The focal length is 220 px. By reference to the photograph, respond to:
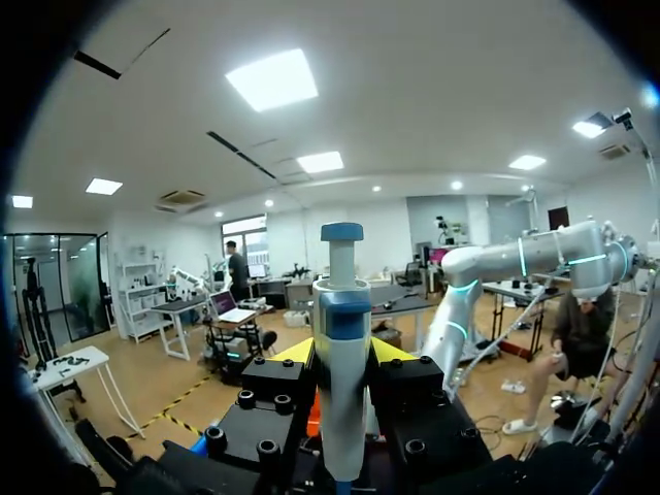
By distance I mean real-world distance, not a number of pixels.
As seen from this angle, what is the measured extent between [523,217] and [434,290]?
3.800m

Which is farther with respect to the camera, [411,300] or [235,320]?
[411,300]

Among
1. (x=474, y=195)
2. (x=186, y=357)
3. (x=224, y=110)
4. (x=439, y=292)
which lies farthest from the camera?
(x=474, y=195)

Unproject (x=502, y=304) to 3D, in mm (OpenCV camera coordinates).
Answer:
(1998, 576, 2121)

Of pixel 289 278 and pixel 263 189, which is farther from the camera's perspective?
pixel 289 278

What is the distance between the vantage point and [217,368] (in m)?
2.152

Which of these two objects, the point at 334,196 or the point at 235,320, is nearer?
the point at 235,320

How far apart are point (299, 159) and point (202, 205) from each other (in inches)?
104.40

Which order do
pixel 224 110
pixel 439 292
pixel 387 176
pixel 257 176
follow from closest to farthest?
1. pixel 224 110
2. pixel 257 176
3. pixel 387 176
4. pixel 439 292

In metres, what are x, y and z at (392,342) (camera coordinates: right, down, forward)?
(0.567, 0.930, 2.233)

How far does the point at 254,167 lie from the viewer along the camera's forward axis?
283.9cm

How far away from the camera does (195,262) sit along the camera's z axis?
4.790 m

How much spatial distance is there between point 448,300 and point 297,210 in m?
5.257

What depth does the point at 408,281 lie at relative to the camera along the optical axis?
4770mm

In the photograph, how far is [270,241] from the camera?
549.9cm

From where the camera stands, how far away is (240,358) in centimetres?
225.9

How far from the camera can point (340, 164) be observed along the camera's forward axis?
3119mm

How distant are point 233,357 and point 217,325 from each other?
80.4cm

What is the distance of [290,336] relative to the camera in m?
3.310

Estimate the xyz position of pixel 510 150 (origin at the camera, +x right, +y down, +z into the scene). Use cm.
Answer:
(265.0, -168.4, 232.2)

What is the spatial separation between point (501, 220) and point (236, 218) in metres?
7.327

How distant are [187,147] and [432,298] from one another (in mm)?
4975

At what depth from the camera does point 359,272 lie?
536.3 centimetres
